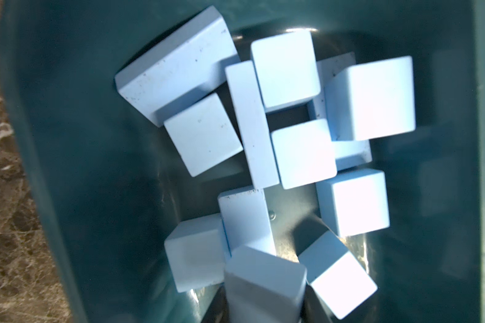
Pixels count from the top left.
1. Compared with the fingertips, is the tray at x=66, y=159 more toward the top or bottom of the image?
top
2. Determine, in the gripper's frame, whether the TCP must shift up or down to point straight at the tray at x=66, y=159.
up
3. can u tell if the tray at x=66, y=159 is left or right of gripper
left
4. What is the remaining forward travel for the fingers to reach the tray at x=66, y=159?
around 11 mm
